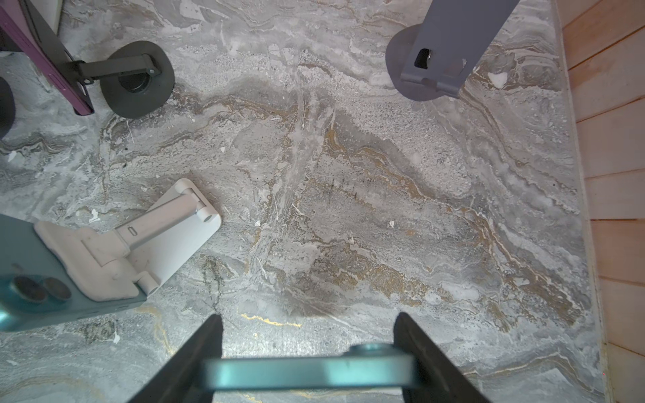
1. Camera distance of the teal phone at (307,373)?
about 6.3 centimeters
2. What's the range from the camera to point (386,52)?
about 25.5 centimeters
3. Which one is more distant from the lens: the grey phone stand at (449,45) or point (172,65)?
point (172,65)
